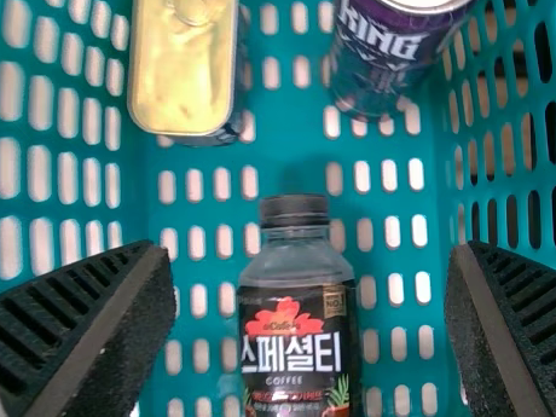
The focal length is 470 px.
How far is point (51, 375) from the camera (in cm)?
7.4
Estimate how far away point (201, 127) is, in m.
0.26
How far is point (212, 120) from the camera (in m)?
0.26
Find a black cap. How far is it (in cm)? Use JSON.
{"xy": [287, 209], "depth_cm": 25.5}
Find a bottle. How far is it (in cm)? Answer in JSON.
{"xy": [300, 345], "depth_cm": 23.7}
